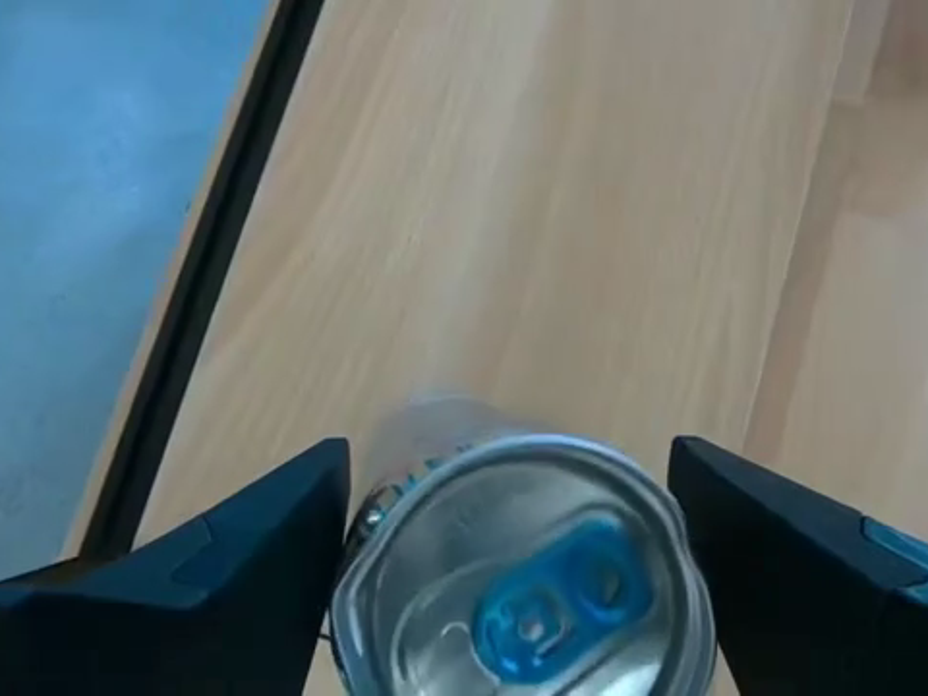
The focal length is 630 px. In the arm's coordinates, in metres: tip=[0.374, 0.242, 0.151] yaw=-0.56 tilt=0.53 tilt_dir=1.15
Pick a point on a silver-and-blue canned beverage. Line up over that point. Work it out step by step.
Silver-and-blue canned beverage: pixel (522, 588)
Spot straight below the gripper: (502, 463)
Gap right in the picture ~ 0.003 m
Gap up in the picture ~ -0.018 m
Picture right, in the arm's axes = (cos(yaw), sin(yaw)) = (cos(-0.56), sin(-0.56)) = (0.847, -0.531)
Picture up, in the arm's axes = (-sin(yaw), cos(yaw)) = (0.531, 0.847)
Move = gap right * picture right + gap up * picture up = 0.003 * (0.847, -0.531) + (-0.018) * (0.531, 0.847) = (-0.007, -0.017) m
Target = tip + move = (0.374, 0.242) + (-0.007, -0.017) = (0.367, 0.225) m
Distance to move = sqrt((-0.007)**2 + (-0.017)**2) = 0.018 m
Lined up already (within 0.02 m)? 0.018 < 0.02, so yes
